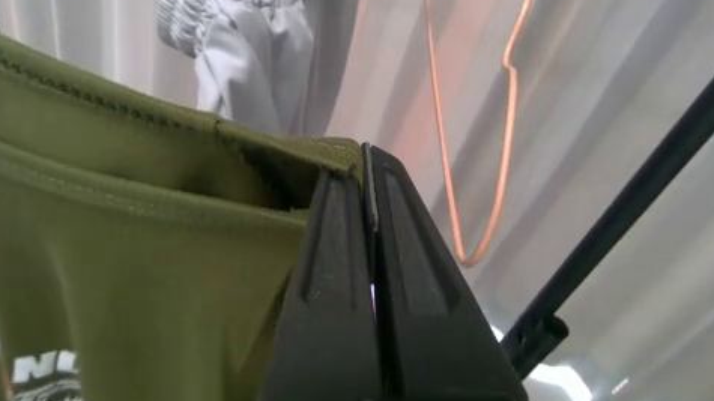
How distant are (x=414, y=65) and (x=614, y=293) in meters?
0.681

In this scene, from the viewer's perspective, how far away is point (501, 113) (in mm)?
1021

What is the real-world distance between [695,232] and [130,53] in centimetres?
146.1

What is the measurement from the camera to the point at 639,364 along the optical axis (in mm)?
1189

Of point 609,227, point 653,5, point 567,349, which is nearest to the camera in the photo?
point 609,227

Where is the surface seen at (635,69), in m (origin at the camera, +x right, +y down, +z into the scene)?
(0.490, -0.232, 0.882)

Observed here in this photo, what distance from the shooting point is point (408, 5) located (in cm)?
98.0

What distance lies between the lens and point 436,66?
1.022m

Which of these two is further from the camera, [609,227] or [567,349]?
[567,349]

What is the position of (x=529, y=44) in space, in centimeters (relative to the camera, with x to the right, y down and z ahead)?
(32.5, -29.7, 93.0)

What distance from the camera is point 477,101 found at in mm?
1026

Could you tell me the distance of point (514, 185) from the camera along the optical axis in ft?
3.519

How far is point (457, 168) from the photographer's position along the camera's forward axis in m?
1.108

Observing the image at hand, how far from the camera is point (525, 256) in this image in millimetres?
1163

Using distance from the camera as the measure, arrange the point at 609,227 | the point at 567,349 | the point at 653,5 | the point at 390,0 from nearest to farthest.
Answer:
the point at 609,227 → the point at 653,5 → the point at 390,0 → the point at 567,349

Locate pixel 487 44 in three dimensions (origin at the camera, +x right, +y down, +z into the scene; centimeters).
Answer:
(25.4, -30.8, 95.9)

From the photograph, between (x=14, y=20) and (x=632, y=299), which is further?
(x=14, y=20)

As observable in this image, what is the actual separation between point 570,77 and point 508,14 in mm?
166

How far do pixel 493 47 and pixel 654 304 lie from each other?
668mm

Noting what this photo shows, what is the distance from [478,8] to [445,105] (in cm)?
21.0

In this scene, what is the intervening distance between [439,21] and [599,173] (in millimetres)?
441

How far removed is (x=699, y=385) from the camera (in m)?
1.153

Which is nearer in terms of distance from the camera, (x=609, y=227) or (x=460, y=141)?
(x=609, y=227)
